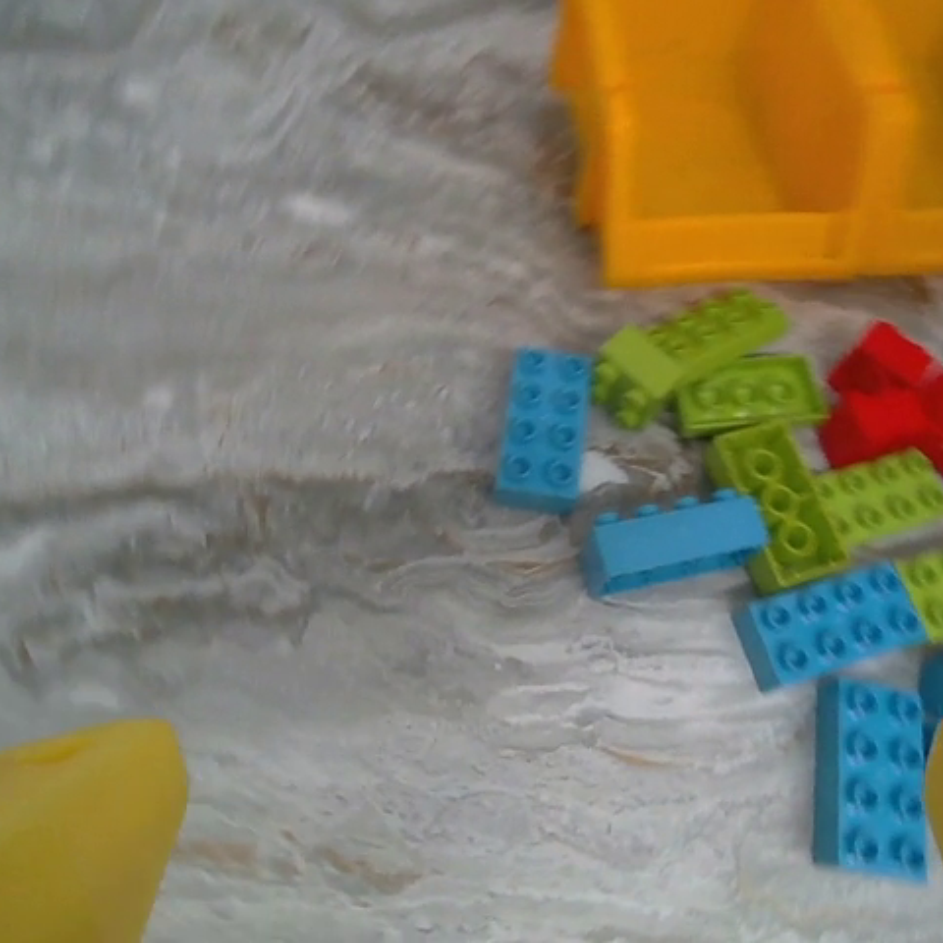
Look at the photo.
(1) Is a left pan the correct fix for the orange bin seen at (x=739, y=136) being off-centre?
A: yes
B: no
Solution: B
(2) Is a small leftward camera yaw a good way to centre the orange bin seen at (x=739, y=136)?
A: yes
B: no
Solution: B
